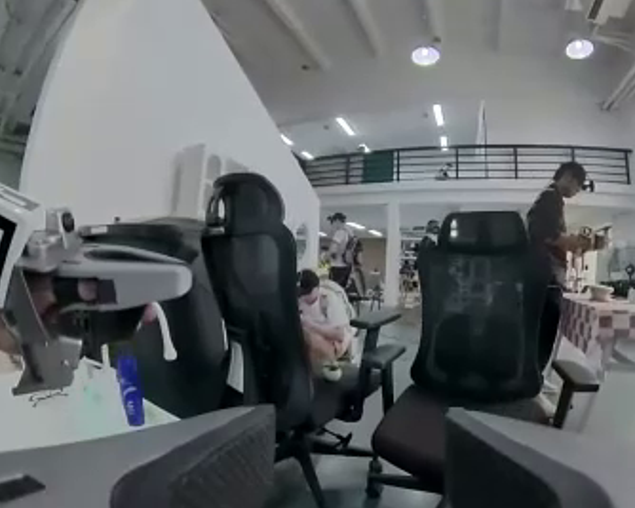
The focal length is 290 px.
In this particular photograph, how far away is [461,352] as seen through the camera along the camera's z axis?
0.972 m

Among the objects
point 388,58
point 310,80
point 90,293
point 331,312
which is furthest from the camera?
point 310,80

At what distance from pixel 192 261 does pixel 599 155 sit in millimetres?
7143

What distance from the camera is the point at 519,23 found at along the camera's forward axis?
4.000 m

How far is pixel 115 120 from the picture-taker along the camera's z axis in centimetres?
180.9

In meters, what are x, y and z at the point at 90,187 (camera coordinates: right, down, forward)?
(-1.523, -0.452, 1.681)

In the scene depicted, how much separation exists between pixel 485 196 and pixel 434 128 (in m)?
2.049

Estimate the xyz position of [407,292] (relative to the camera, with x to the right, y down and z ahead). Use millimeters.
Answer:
(1985, 837, 6085)

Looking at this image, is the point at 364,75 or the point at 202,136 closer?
the point at 202,136

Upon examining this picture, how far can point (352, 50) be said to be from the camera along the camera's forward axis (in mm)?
6010

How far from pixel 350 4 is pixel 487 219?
19.985ft

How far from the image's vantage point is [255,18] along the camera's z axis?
5107mm

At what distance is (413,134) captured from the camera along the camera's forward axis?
246.66 inches

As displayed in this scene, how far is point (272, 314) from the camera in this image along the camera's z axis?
82.7 centimetres

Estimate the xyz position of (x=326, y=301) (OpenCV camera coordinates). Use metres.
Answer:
(0.061, 0.354, 2.123)

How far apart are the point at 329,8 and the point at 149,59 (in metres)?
4.723

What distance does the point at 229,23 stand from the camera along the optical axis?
5.225 metres

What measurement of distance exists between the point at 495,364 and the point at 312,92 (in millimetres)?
7145

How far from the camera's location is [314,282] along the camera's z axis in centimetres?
197.2

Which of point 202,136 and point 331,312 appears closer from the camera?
point 331,312

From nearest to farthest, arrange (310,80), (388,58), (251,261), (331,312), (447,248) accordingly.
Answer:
(251,261)
(447,248)
(331,312)
(388,58)
(310,80)

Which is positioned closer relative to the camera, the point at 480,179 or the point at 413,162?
the point at 480,179

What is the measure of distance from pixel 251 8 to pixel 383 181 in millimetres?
4609
